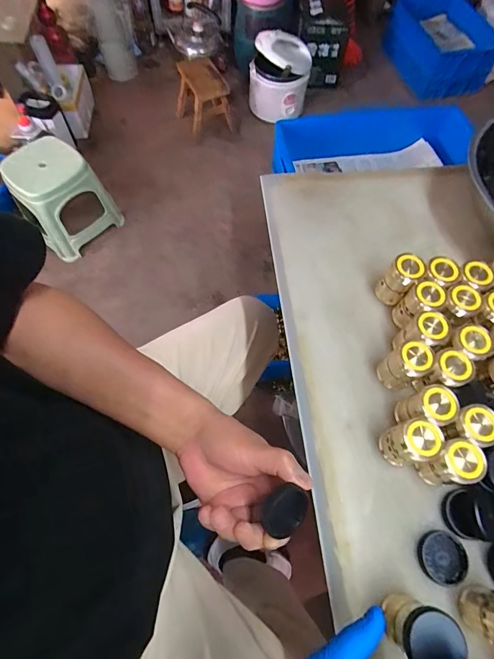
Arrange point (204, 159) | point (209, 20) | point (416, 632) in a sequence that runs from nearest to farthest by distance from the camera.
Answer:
point (416, 632), point (204, 159), point (209, 20)

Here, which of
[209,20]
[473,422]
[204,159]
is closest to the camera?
[473,422]

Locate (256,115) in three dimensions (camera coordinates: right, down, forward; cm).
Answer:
(4.8, -103.3, 173.5)

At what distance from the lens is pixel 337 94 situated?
1934mm

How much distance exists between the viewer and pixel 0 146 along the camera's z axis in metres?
1.454

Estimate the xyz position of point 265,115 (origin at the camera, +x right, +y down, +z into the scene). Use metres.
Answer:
(0.089, -1.033, 1.738)

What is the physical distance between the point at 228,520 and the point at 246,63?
1.880m

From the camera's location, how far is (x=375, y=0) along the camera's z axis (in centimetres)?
193.9

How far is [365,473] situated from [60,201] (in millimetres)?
1250

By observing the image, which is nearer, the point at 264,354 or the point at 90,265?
the point at 264,354

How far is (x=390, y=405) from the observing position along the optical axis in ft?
1.338

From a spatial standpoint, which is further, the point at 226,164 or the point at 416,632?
the point at 226,164

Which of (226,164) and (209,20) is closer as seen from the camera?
(226,164)

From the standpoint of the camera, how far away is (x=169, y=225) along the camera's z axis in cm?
139.5

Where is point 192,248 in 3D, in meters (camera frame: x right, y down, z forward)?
(-0.212, -0.319, 1.409)

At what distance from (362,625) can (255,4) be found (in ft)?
7.257

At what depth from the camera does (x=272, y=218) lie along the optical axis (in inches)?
20.38

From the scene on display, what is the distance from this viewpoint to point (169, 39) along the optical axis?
1.935 m

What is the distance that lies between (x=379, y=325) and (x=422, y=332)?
69mm

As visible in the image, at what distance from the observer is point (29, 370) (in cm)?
34.5

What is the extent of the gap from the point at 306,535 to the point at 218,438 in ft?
2.677

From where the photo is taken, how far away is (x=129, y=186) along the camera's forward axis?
155.1 centimetres

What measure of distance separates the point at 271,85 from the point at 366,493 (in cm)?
177.7
